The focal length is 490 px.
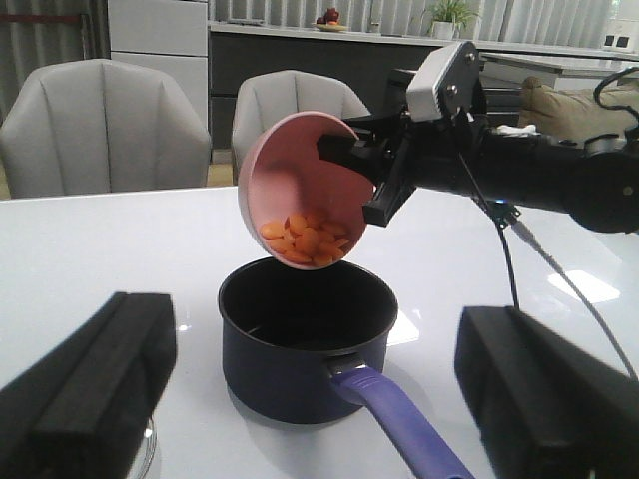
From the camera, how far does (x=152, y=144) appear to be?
4.356 ft

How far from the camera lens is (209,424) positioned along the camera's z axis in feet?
1.40

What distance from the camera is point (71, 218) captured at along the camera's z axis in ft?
2.57

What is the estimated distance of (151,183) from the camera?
1350 mm

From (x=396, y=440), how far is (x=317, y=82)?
1.31 metres

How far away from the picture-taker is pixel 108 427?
79mm

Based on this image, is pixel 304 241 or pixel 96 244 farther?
pixel 96 244

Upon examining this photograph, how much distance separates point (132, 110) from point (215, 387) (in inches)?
40.79

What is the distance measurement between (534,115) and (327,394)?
193.5 cm

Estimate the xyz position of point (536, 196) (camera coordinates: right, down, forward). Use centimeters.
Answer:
(16.0, -1.6, 36.5)

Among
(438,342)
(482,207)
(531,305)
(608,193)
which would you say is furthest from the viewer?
(531,305)

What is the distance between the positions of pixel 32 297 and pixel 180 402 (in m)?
0.26

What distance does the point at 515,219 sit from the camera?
41.0cm

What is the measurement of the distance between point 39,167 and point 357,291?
3.275 feet

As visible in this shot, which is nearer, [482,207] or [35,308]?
[482,207]

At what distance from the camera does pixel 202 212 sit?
0.85 meters

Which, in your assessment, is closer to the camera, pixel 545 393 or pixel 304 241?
pixel 545 393

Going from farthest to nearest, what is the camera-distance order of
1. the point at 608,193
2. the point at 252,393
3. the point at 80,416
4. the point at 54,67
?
the point at 54,67
the point at 252,393
the point at 608,193
the point at 80,416

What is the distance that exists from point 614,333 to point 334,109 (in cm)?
104.8

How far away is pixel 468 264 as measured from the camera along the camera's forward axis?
75.1 centimetres

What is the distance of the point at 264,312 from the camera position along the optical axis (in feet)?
1.79

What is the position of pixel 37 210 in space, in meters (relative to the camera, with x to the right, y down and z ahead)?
(-0.458, -0.012, 0.800)

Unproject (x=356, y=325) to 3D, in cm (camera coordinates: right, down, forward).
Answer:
(3.9, 11.7, 52.7)
